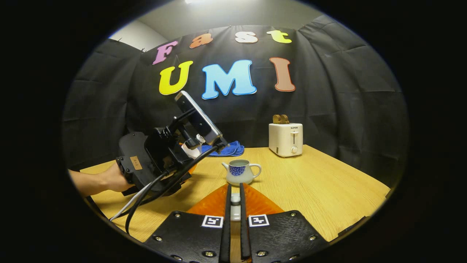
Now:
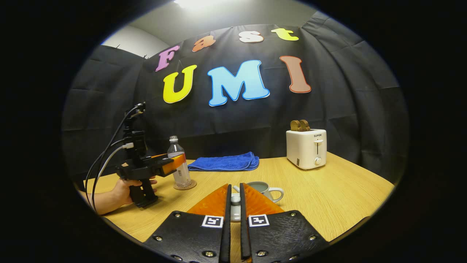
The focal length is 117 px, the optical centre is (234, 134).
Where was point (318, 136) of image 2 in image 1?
[294, 128]
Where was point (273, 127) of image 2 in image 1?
[258, 120]
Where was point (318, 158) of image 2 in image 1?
[294, 147]
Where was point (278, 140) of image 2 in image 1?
[262, 133]
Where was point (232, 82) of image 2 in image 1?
[224, 79]
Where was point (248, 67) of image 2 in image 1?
[240, 66]
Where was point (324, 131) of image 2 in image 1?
[300, 125]
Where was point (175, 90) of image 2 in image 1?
[170, 83]
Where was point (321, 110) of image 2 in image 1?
[303, 108]
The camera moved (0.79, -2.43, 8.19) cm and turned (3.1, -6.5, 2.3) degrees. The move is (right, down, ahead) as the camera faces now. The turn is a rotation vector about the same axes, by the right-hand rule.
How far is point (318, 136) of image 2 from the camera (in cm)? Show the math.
Match in image 1: (294, 128)
Lens distortion: too large to triangulate
Estimated depth: about 34.5 cm
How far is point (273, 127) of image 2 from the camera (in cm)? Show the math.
Match in image 1: (258, 120)
Lens distortion: small
Corrected for the turn = (258, 120) rotated by (-3.1, 6.5, -2.3) degrees = (272, 125)
Shift in y = 125 - 127 = -2 px, too small to triangulate
Estimated depth: about 59.9 cm
